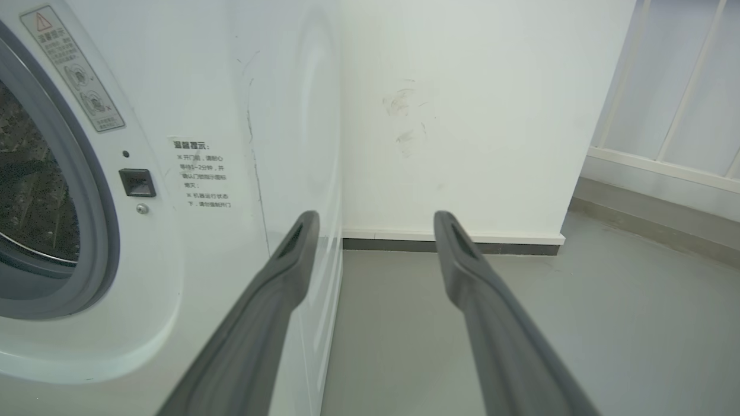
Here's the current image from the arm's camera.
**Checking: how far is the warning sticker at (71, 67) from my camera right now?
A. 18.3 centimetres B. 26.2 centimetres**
A

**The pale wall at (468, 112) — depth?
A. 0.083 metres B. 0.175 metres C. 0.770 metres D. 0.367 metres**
C

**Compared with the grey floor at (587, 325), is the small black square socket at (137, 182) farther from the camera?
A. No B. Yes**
A

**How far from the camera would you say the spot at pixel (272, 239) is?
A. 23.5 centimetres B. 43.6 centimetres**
A

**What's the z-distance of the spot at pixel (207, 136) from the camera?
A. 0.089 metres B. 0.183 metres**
B

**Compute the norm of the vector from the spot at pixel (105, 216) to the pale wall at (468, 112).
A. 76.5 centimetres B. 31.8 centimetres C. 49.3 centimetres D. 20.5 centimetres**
A

